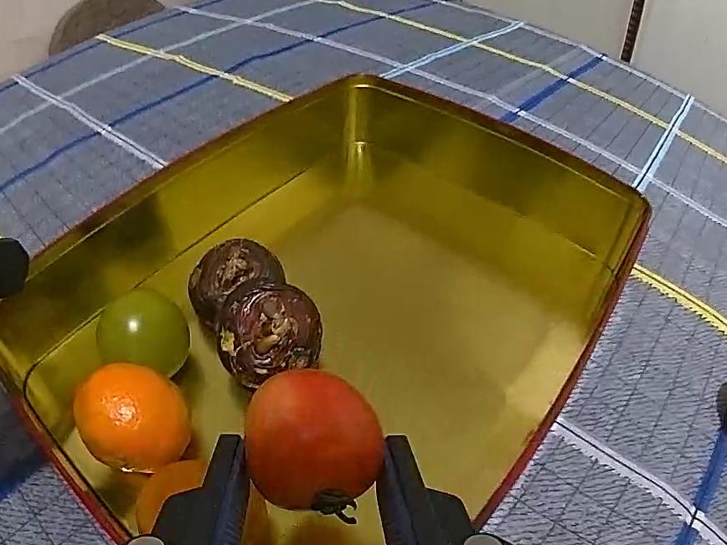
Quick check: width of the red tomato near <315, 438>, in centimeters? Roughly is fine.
3 centimeters
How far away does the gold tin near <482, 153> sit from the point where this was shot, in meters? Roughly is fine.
0.24 meters
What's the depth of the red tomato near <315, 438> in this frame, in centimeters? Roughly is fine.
10 centimeters
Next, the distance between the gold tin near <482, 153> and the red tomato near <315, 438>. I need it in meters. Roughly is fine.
0.20 meters
